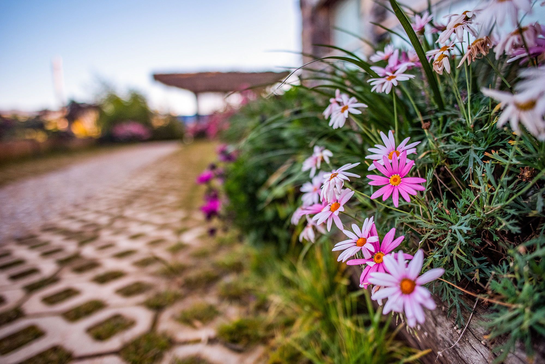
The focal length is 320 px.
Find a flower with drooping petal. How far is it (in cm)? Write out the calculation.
Location: (406, 286)
Edge pixels: (390, 255), (420, 323)
Apparent size = √((420 - 390)² + (323 - 255)²) = 74 px
Actual size ≈ 5.7 cm
Depth = focal length · actual size / apparent size = 320 · 5.7 / 74 = 24.6 cm
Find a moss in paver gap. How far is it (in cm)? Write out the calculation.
Location: (110, 327)
Edge pixels: (88, 334), (133, 320)
Apparent size = √((133 - 88)² + (334 - 320)²) = 47 px
Actual size ≈ 8.5 cm
Depth = focal length · actual size / apparent size = 320 · 8.5 / 47 = 57.9 cm
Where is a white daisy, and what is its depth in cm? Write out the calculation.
Location: (389, 149)
Edge pixels: (365, 157), (419, 141)
Apparent size = √((419 - 365)² + (157 - 141)²) = 56 px
Actual size ≈ 5.4 cm
Depth = focal length · actual size / apparent size = 320 · 5.4 / 56 = 30.9 cm
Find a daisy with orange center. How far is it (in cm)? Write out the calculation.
Location: (377, 256)
Edge pixels: (359, 286), (401, 236)
Apparent size = √((401 - 359)² + (286 - 236)²) = 65 px
Actual size ≈ 5.8 cm
Depth = focal length · actual size / apparent size = 320 · 5.8 / 65 = 28.6 cm
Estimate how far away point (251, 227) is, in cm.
75.4
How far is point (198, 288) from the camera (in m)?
0.696
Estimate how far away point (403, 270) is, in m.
0.249
